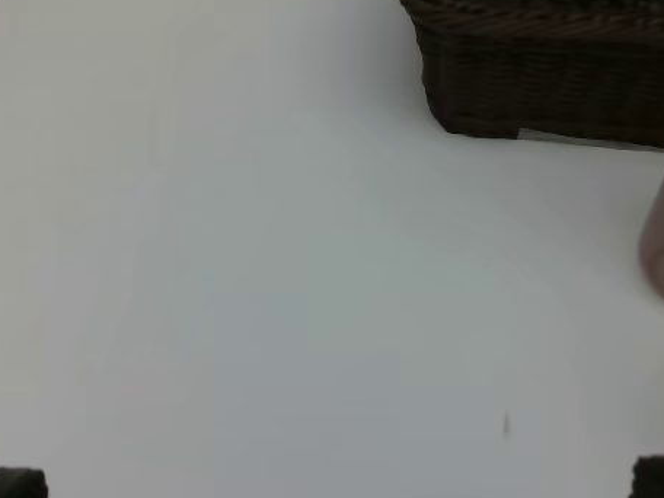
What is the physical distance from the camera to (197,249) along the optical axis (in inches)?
18.74

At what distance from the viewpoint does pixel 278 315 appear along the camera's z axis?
0.45 metres

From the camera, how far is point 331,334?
17.48 inches

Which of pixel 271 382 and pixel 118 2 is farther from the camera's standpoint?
pixel 118 2

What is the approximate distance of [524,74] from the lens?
0.49 metres

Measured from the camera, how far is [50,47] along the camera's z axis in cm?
57.8

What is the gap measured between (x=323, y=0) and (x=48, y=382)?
340mm

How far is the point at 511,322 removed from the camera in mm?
453

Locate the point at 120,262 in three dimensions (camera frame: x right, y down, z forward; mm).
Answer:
(-113, 7, 468)

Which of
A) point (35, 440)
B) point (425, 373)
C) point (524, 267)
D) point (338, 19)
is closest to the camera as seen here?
point (35, 440)

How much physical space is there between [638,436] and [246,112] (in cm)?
29.2

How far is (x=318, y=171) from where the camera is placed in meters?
0.52

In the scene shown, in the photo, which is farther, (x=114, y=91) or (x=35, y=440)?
(x=114, y=91)

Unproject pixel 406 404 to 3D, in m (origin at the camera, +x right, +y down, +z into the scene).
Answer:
(0.036, 0.074, 0.420)

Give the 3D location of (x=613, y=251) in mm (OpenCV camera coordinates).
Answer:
(154, 1, 488)

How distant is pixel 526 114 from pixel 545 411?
185mm

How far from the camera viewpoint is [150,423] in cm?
40.7

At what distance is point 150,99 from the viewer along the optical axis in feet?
1.81

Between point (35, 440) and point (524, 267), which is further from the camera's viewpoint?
point (524, 267)

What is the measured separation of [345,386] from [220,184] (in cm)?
15.1

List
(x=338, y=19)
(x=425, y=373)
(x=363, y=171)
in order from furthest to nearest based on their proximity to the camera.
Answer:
(x=338, y=19) → (x=363, y=171) → (x=425, y=373)

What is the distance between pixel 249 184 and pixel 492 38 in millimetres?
155

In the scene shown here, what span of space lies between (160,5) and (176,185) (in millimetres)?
172
